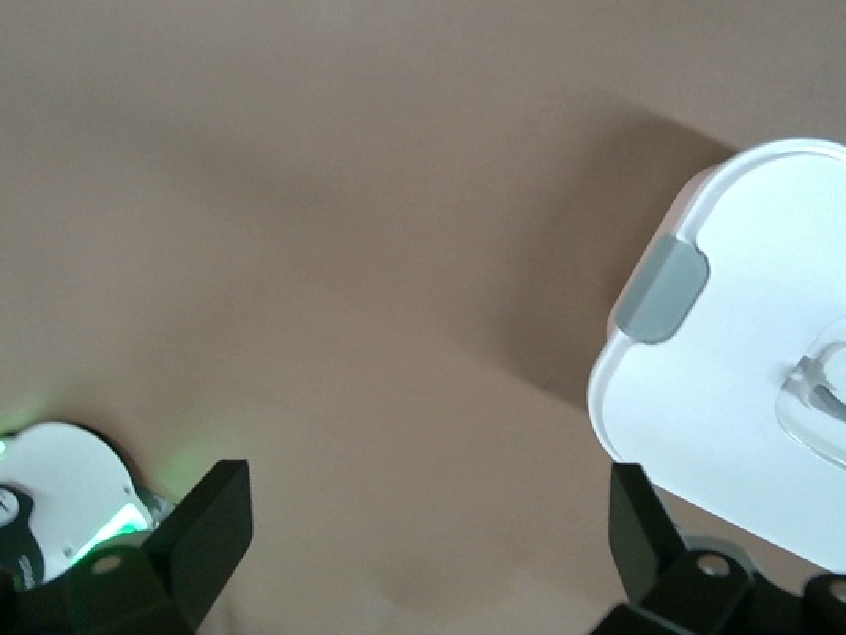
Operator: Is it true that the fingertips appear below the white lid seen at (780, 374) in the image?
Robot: Yes
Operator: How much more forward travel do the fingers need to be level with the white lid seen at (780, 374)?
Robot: 20.7cm
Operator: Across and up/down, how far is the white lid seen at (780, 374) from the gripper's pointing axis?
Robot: Right 20.2cm, down 2.4cm
